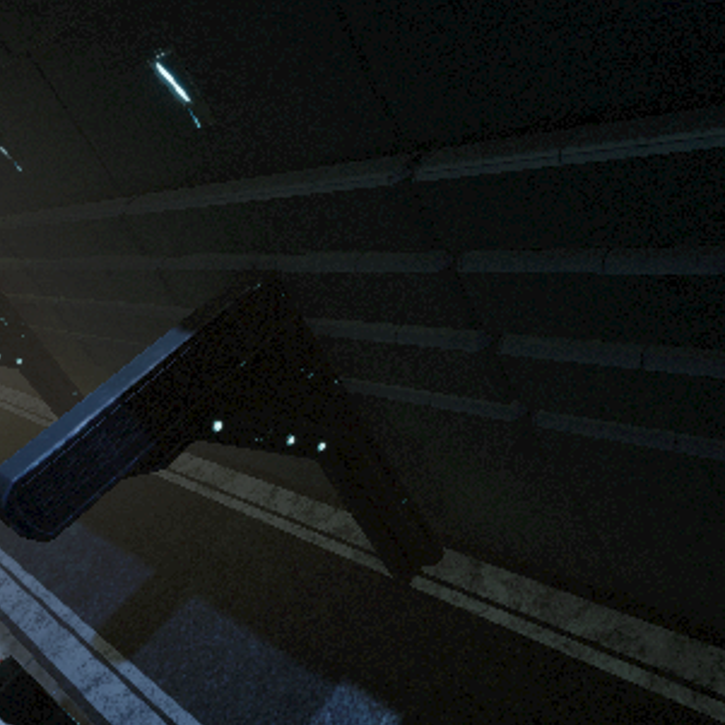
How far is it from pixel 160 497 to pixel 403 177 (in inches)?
460

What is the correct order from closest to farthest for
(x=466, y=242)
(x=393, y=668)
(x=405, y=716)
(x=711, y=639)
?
(x=466, y=242) < (x=711, y=639) < (x=405, y=716) < (x=393, y=668)

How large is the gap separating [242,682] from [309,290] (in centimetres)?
581

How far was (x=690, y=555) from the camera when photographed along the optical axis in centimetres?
781

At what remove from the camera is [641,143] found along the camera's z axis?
4720 mm

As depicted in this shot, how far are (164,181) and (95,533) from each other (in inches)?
361

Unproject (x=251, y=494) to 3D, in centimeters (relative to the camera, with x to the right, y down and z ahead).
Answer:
(-196, 232, 1503)

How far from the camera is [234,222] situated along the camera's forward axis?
9023mm

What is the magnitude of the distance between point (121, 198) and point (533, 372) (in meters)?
7.44

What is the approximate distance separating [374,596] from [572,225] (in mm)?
7386

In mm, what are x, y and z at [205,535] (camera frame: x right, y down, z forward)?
(-2699, 2962, 14704)

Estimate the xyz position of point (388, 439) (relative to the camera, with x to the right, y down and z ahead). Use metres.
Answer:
(0.41, 0.97, 10.71)

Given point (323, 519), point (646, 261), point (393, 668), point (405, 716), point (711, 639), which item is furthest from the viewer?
point (323, 519)

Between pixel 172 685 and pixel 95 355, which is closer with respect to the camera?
pixel 172 685

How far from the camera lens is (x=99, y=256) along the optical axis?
12873 millimetres

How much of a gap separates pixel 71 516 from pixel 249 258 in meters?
3.49

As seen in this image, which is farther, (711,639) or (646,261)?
(711,639)

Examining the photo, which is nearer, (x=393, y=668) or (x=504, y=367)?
(x=504, y=367)

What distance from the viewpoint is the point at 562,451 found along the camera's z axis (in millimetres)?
7682

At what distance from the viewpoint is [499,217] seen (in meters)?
6.00

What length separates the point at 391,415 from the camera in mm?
9668

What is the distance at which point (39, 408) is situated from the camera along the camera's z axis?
24265mm

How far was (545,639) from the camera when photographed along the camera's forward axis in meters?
9.49
